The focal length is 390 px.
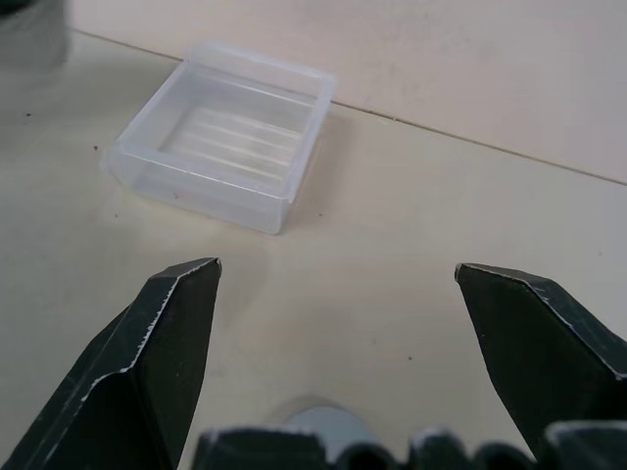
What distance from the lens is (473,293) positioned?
9.6 cm

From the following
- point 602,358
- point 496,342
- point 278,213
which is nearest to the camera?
point 602,358

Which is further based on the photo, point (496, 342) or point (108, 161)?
point (108, 161)

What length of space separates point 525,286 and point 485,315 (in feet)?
0.06

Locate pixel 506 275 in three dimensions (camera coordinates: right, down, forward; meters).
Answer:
(0.042, 0.009, 0.082)

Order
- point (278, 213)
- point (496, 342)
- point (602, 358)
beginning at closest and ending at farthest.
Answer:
point (602, 358), point (496, 342), point (278, 213)

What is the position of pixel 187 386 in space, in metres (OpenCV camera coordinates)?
(-0.024, 0.030, 0.075)

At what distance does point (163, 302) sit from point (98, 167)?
20.2cm

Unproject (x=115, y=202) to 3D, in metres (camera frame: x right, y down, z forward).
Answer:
(-0.113, -0.019, 0.224)

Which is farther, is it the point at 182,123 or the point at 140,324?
the point at 182,123

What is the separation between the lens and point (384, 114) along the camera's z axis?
0.996ft

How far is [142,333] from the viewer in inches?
2.46

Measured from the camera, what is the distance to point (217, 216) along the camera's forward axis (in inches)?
9.00

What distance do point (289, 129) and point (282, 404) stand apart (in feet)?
0.60

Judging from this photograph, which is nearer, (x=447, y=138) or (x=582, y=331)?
(x=582, y=331)

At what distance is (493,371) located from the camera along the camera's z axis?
8.6 centimetres

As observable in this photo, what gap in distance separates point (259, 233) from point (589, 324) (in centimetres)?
17.8

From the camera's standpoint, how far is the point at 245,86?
0.30m

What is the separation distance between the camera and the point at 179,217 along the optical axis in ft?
0.74

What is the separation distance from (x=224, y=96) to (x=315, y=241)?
0.14 metres

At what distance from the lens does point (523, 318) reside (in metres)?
0.07

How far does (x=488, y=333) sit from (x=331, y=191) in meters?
0.17

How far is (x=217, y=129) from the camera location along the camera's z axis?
0.27 metres
